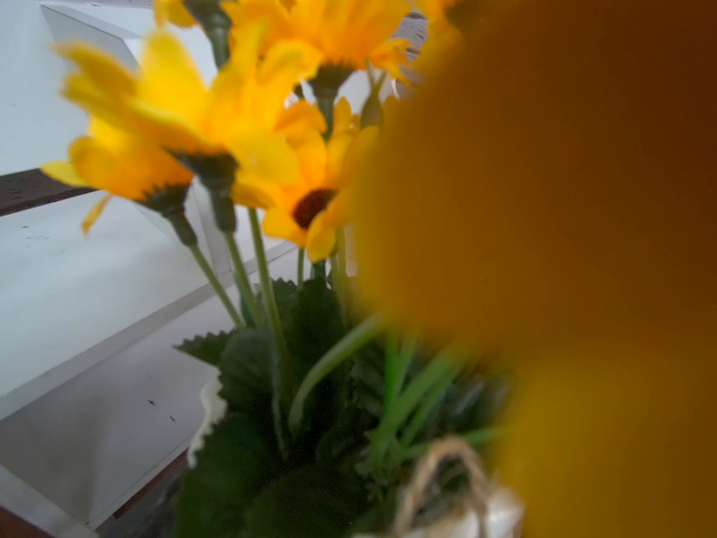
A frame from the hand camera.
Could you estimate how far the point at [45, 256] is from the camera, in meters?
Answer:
It's roughly 0.190 meters from the lens.
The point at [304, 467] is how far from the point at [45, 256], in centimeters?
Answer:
Approximately 22.3 centimeters.
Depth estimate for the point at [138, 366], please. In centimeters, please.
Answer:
I'd estimate 28.3 centimeters.
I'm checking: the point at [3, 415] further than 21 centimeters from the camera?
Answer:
no
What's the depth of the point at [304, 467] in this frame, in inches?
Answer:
That's 2.5 inches.
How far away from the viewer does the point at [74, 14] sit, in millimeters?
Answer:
Its depth is about 167 millimeters.
